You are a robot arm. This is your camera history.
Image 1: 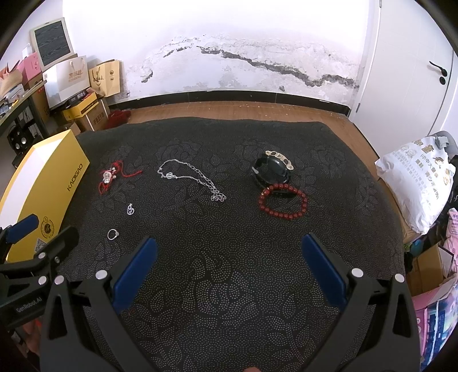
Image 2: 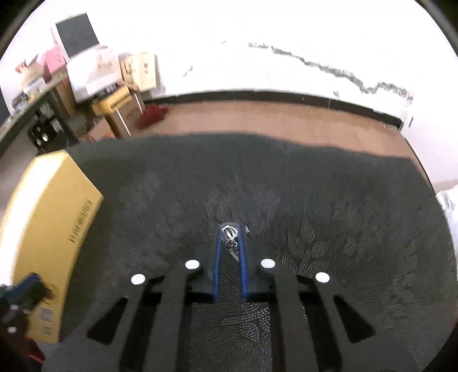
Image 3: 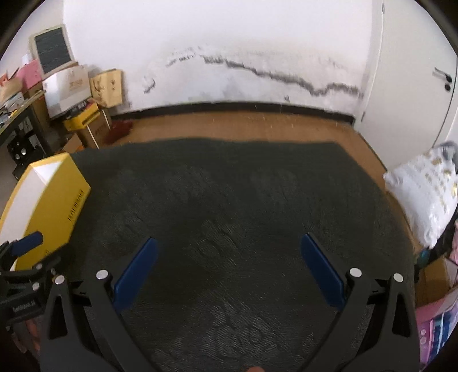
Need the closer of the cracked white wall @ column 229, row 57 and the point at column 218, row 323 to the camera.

the point at column 218, row 323

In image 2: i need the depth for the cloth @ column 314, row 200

21 cm

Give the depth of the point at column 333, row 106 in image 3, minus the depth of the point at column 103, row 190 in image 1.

104 cm

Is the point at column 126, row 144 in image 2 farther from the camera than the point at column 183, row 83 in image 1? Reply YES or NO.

NO

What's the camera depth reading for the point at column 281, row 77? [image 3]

120 cm

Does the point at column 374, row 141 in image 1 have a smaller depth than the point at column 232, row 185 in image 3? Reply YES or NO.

NO

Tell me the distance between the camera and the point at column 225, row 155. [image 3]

37 cm

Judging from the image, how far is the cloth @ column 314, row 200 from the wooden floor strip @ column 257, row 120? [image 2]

105 cm

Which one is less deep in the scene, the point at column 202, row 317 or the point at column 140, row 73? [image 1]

the point at column 202, row 317

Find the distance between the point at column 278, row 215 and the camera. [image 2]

20 cm

